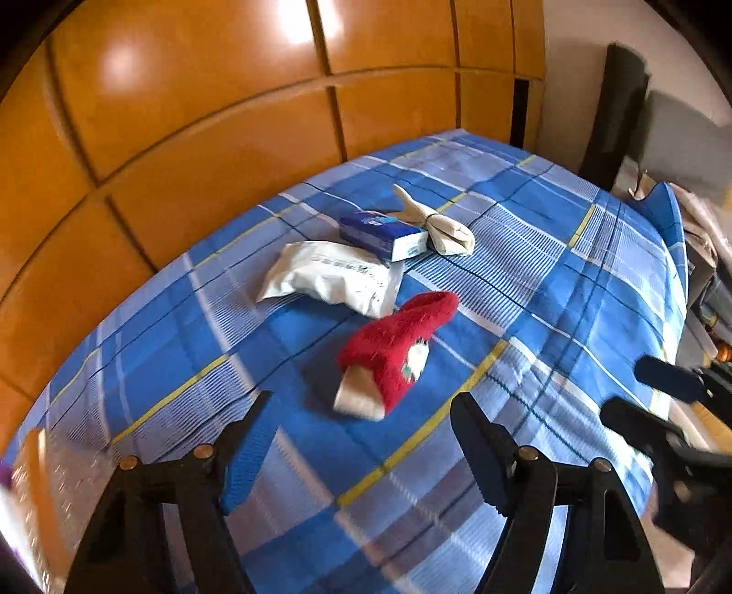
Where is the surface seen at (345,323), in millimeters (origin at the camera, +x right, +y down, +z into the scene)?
(-15, 4, 233)

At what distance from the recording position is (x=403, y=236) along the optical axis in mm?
238

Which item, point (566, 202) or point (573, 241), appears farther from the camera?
point (566, 202)

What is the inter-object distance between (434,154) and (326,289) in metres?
0.38

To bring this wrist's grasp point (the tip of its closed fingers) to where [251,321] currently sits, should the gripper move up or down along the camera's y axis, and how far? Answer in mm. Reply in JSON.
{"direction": "up", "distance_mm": 32}

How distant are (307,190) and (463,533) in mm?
441

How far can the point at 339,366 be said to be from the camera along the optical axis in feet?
0.62

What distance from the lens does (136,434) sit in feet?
0.59

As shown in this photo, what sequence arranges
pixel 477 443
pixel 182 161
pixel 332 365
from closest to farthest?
pixel 477 443 < pixel 332 365 < pixel 182 161

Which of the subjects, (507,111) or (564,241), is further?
(507,111)

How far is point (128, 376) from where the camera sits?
219mm

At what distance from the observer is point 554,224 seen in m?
0.29

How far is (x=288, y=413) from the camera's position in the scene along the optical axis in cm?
18.9

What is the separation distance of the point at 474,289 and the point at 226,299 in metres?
0.24

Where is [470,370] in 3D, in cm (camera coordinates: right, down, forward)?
(7.8, 3.7, 19.1)

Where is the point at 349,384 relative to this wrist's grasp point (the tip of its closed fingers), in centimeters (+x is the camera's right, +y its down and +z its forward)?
(-0.8, 0.7, 4.6)

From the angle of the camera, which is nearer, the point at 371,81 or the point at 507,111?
the point at 371,81

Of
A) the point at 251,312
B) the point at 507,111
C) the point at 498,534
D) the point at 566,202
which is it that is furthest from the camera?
the point at 507,111

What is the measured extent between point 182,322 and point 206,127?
0.27 m

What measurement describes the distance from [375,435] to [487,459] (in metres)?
0.11

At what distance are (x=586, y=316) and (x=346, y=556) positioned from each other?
26.8 centimetres

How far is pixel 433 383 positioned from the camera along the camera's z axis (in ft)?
0.62

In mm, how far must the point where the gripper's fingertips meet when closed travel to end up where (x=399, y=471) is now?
69

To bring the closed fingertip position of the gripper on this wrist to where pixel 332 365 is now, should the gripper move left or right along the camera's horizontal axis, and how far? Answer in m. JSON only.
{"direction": "left", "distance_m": 0.023}

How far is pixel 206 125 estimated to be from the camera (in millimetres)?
275

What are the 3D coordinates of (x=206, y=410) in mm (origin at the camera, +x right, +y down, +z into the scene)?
(-128, 74, 194)

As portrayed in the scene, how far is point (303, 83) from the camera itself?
1.049 feet
